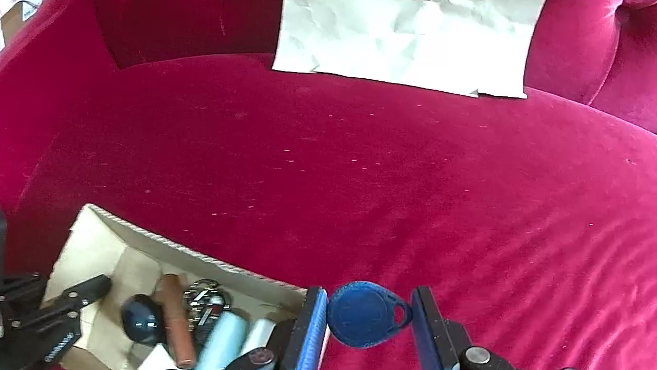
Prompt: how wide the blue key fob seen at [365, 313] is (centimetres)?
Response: 2.8 cm

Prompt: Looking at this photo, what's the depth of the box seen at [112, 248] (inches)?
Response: 8.3 in

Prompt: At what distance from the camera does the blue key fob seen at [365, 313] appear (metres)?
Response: 0.115 m

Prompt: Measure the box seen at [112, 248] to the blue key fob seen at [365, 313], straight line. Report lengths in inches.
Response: 9.8 in

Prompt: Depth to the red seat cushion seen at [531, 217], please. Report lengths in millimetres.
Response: 262 mm

